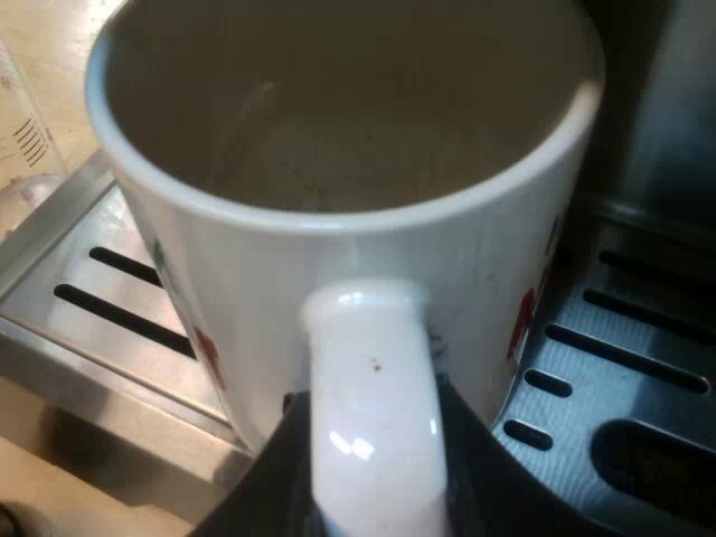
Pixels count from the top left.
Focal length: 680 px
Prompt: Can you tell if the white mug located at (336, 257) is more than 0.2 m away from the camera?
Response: No.

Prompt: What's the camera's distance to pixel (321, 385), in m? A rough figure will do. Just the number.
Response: 0.09

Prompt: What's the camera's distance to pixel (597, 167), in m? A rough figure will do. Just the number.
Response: 0.21

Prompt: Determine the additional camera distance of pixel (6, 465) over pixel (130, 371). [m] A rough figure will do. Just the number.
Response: 0.04

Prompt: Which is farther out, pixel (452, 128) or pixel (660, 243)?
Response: pixel (660, 243)

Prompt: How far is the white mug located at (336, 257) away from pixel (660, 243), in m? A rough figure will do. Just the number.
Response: 0.15

